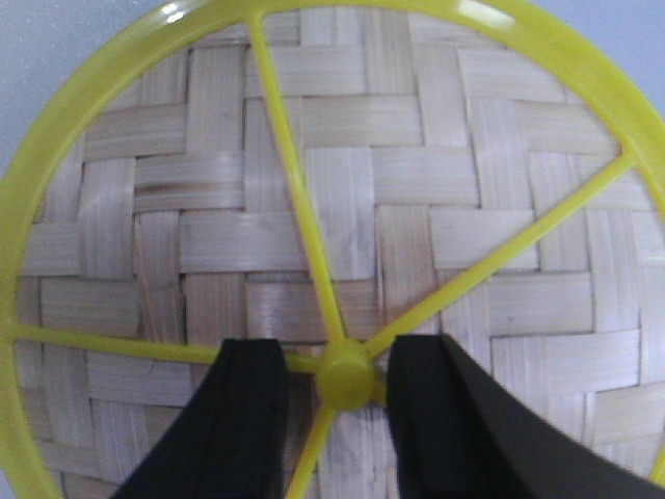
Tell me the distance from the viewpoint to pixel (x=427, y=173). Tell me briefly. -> Looking through the camera, pixel (x=427, y=173) is about 134 millimetres away.
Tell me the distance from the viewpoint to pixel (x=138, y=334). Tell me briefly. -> Looking through the camera, pixel (x=138, y=334) is about 137 millimetres away.
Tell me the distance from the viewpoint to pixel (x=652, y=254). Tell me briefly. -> Looking through the camera, pixel (x=652, y=254) is about 144 millimetres away.
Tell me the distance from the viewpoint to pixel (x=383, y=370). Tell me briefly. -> Looking through the camera, pixel (x=383, y=370) is about 129 millimetres away.
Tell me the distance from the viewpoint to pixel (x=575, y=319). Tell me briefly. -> Looking through the camera, pixel (x=575, y=319) is about 138 millimetres away.
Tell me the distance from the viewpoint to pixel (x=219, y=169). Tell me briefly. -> Looking through the camera, pixel (x=219, y=169) is about 136 millimetres away.
